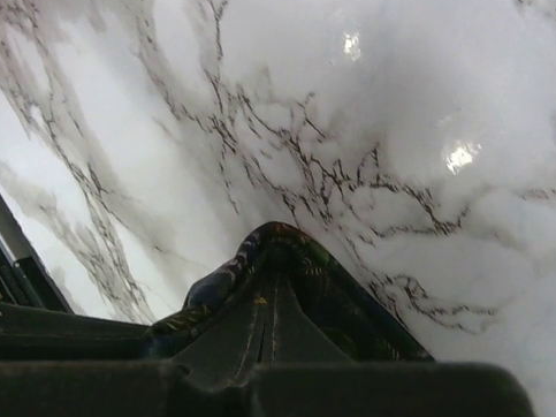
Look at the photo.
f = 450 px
depth of pixel (365, 334) (centimeters): 14.1
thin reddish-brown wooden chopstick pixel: not in frame
fabric (x, y): (321, 270)
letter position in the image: not found
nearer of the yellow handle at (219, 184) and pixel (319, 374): not visible
pixel (48, 122) distance from viewpoint (centimeters): 23.0
